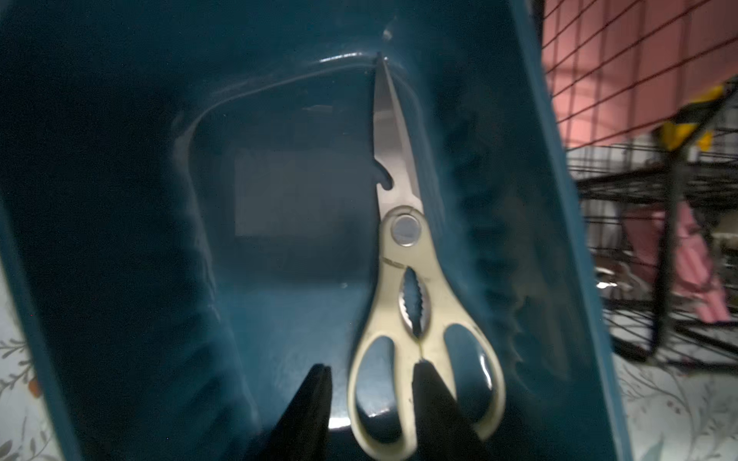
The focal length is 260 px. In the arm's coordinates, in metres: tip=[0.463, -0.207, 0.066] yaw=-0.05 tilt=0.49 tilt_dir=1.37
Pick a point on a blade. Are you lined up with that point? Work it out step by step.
Blade: pixel (393, 151)
Where the gripper would land: (362, 336)
Gap right in the picture ≈ 0.017 m
Gap up in the picture ≈ 0.089 m
Picture right, in the arm's axes = (cos(yaw), sin(yaw)) = (cos(-0.05), sin(-0.05)) = (0.999, -0.050)
Picture up, in the arm's axes = (-sin(yaw), cos(yaw)) = (0.050, 0.999)
Move = gap right × picture right + gap up × picture up = 0.017 × (0.999, -0.050) + 0.089 × (0.050, 0.999) = (0.021, 0.088) m
New position = tip + move = (0.463, -0.207) + (0.021, 0.088) = (0.484, -0.119) m
Length of the move = √(0.021² + 0.088²) = 0.090 m
Lined up (within 0.02 m)? 0.090 ≥ 0.02, so no
